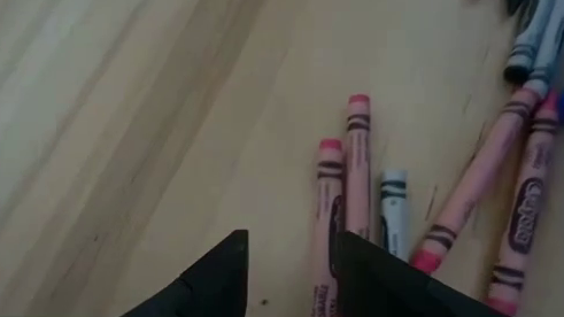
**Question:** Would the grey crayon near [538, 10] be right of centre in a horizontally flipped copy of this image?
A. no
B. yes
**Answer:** A. no

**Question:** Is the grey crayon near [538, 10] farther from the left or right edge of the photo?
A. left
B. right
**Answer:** A. left

